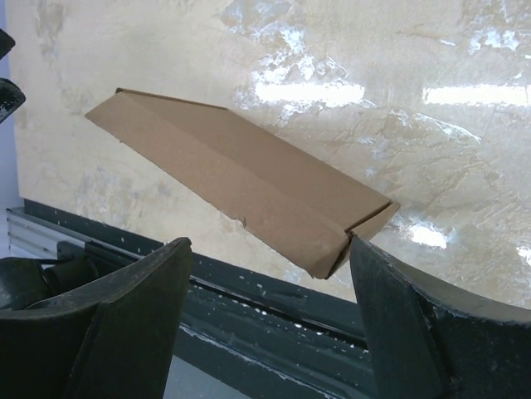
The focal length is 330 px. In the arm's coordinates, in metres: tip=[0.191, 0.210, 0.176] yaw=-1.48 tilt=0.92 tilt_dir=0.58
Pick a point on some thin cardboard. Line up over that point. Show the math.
Thin cardboard: at (303, 207)
Going straight down, the gripper lands at: (292, 235)
Gap right in the image ≈ 0.000 m
Gap up in the image ≈ 0.013 m
Image right, in the arm's axes = (cos(yaw), sin(yaw)) = (cos(-1.48), sin(-1.48)) = (0.091, -0.996)
Image up, in the arm's axes = (-sin(yaw), cos(yaw)) = (0.996, 0.091)
Move = gap right × image right + gap up × image up = 0.000 × (0.091, -0.996) + 0.013 × (0.996, 0.091) = (0.013, 0.001) m
Goal = tip + move = (0.191, 0.210) + (0.013, 0.001) = (0.204, 0.211) m
Length of the move = √(0.013² + 0.001²) = 0.013 m
Lined up already (within 0.02 m)? 0.013 < 0.02, so yes
